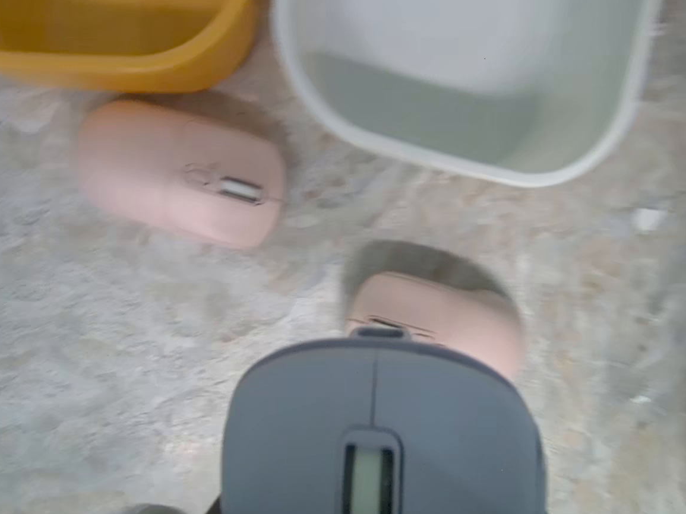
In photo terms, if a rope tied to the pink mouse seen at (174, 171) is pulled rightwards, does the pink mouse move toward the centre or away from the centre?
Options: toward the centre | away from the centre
toward the centre
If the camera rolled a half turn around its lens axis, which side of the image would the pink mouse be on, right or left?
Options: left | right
right
